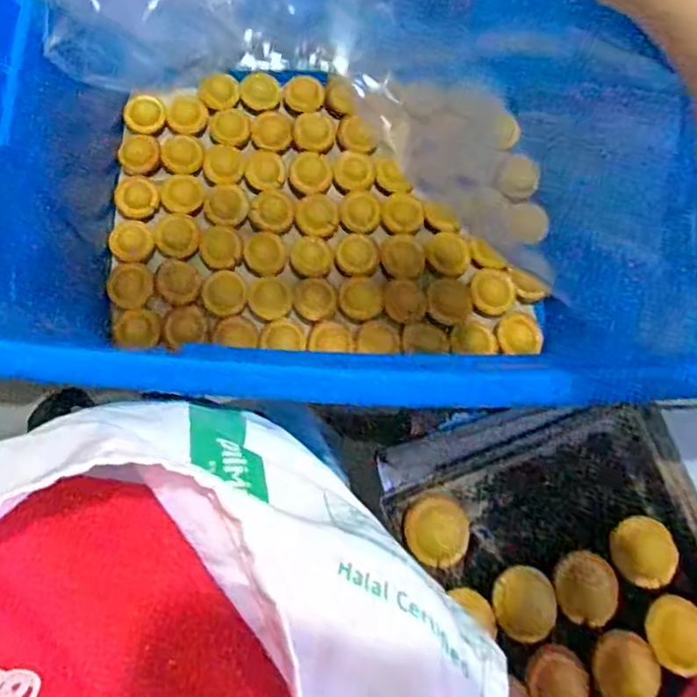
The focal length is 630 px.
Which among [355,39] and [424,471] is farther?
[355,39]

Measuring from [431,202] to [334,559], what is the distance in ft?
2.391

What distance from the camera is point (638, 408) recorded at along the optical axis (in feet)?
2.516

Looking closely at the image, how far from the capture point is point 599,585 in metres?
0.742

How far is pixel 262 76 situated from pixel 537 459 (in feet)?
2.035

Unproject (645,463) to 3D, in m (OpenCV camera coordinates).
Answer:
(0.304, 0.105, 0.770)

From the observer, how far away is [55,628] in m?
0.231

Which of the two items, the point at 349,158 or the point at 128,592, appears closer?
the point at 128,592

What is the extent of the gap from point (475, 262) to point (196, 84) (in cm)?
48.3

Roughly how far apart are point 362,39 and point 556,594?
0.729 meters

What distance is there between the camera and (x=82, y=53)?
0.650 meters

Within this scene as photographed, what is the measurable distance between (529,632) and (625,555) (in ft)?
0.410

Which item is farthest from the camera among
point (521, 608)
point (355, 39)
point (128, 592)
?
point (355, 39)

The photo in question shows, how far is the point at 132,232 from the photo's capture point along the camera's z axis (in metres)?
0.821

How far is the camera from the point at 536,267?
94.3 cm

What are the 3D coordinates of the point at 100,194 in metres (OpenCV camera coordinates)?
(-0.324, -0.202, 0.768)

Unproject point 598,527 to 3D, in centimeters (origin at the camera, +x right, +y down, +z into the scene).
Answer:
(25.0, 16.9, 76.7)

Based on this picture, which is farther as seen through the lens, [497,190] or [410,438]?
[497,190]

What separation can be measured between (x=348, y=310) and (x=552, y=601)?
383 millimetres

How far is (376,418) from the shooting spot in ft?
2.419

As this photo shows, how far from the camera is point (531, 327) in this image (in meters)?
0.928

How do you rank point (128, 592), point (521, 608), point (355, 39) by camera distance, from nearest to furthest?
point (128, 592) < point (521, 608) < point (355, 39)

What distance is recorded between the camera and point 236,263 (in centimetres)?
86.8
